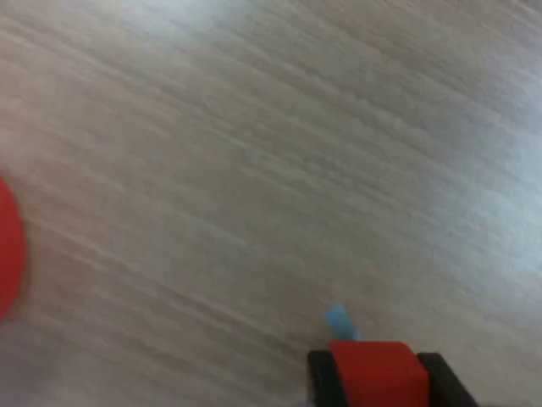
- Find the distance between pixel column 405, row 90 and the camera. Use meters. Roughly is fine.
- ~0.18 m
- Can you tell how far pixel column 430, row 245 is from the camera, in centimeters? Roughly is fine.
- ~18 cm
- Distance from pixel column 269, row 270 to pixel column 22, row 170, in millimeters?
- ~87 mm
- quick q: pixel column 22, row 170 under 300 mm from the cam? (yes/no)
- Yes
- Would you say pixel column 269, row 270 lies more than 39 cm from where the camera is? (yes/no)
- No
